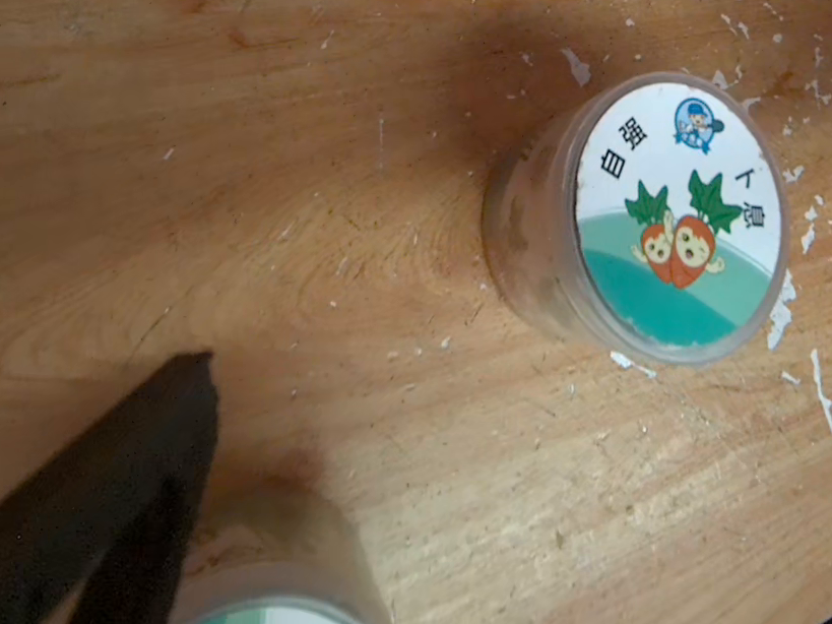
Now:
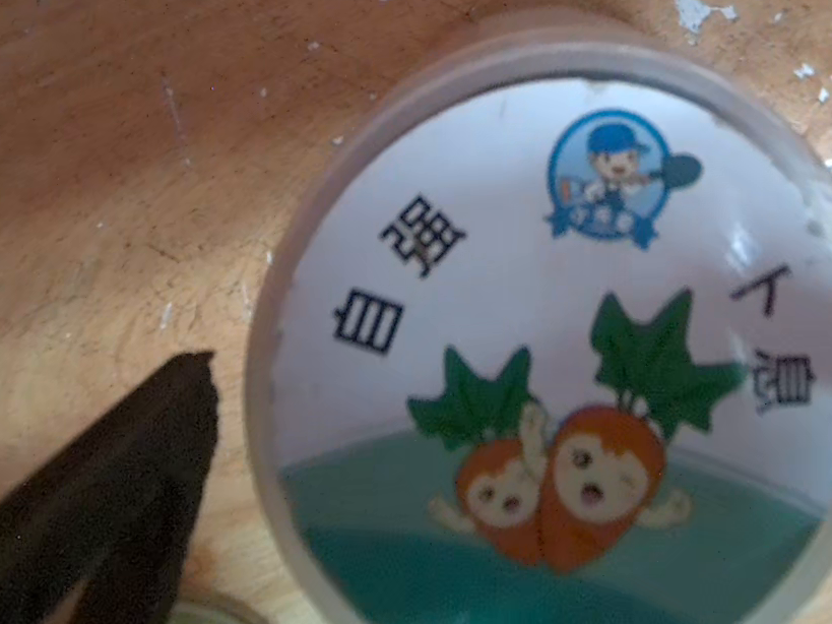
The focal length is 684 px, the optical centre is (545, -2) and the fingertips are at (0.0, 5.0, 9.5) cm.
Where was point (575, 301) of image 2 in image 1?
[683, 171]
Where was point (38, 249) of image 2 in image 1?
[271, 202]
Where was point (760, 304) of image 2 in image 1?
[745, 183]
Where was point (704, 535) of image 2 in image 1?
[728, 279]
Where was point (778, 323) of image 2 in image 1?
[751, 192]
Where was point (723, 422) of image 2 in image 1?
[734, 230]
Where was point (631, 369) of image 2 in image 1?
[702, 202]
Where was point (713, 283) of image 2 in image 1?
[729, 171]
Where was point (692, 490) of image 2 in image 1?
[725, 258]
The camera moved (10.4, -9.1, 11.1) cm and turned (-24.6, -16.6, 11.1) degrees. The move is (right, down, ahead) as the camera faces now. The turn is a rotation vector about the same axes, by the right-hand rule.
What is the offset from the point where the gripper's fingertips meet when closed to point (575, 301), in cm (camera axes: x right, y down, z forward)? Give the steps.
Match in image 1: (683, 171)
Lens distortion: small
Without the rotation = (683, 171) rotated by (24.6, 16.6, -11.1) degrees = (914, -180)
Shift in y = -180 - 301 = -481 px
Pixels from centre = -180 - (-2) = -178 px
Depth = (focal length * move down - pixels from centre * move ahead) / shift = (684 * (-9.1) - (-178) * 11.1) / (-481) = (-6224.4 - (-1975.8)) / (-481) = -4248.6 / (-481) = 8.8 cm
Right of the camera ~ 0.4 cm
Down from the camera ~ 3.7 cm
From the fingertips = (right, down, depth) - fingertips = (0.4, 3.7, 8.8) - (0.0, 5.0, 9.5) = (0.4, -1.3, -0.7) cm
Would closing now pinch that exact spot? maybe
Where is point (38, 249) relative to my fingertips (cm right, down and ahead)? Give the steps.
Match in image 1: (271, 202)
Lens distortion: small
Without the rotation = (271, 202) rotated by (24.6, 16.6, -11.1) degrees = (502, -76)
Shift in x = 502 - 38 = 464 px
Pixels from centre = 502 - 545 = -43 px
Depth = (focal length * move right - pixels from centre * move ahead) / shift = (684 * 10.4 - (-43) * 11.1) / 464 = (7113.6 - (-477.3)) / 464 = 7590.9 / 464 = 16.4 cm
Right of the camera ~ -12.2 cm
Down from the camera ~ 5.7 cm
From the fingertips = (right, down, depth) - fingertips = (-12.2, 5.7, 16.4) - (0.0, 5.0, 9.5) = (-12.2, 0.7, 6.9) cm
Would closing now pinch that exact spot? no
